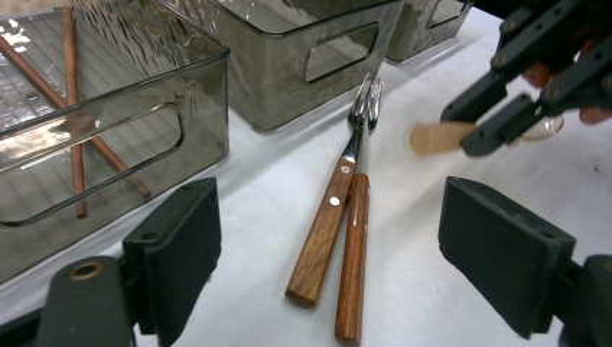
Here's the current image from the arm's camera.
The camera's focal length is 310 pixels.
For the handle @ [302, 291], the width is 1.4 centimetres.
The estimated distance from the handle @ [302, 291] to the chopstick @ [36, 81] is 23.9 centimetres.
